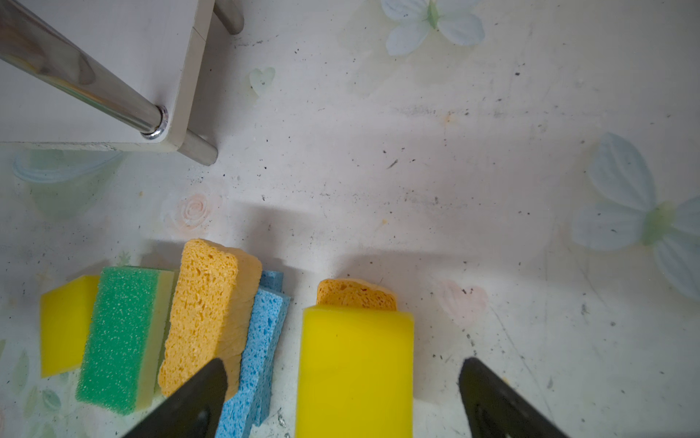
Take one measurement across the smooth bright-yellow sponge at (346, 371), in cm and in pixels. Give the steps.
Physical span ≈ 6.9 cm
Edges: (299, 371), (412, 373)
Apparent span = √((412 - 299)² + (373 - 371)²) = 113 px
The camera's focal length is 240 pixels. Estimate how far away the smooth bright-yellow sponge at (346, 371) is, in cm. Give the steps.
Depth = focal length × physical span / apparent span = 240 × 6.9 / 113 = 14.7 cm
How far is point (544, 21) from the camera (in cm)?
21.0
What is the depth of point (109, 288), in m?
0.233
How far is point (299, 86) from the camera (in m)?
0.264
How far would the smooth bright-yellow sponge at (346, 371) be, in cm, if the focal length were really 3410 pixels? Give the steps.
Depth = focal length × physical span / apparent span = 3410 × 6.9 / 113 = 208.2 cm
